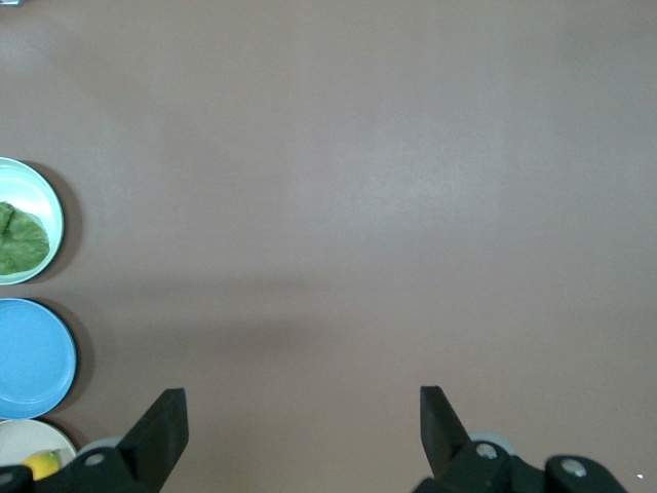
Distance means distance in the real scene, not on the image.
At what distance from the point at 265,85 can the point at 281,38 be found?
7.7cm

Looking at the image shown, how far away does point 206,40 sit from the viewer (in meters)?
0.618

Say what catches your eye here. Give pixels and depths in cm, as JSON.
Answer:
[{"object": "lettuce", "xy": [21, 239], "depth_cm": 61.7}]

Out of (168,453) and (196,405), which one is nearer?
(168,453)

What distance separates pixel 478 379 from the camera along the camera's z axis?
642 mm

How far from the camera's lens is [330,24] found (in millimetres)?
611

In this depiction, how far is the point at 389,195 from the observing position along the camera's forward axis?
2.058 ft

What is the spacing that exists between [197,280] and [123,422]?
0.274 m

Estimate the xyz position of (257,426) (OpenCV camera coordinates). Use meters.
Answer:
(-0.123, 0.297, 0.658)

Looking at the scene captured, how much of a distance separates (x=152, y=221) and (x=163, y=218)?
0.064 feet

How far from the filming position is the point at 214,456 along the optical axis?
0.663 meters

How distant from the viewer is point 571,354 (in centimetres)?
63.6

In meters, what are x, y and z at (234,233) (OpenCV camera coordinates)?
(-0.155, -0.023, 0.639)

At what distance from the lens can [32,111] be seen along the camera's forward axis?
632mm

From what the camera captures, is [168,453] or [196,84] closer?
[168,453]

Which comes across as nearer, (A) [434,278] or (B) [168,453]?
(B) [168,453]

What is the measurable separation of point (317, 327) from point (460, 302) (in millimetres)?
233

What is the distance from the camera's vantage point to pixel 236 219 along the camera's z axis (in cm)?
63.6
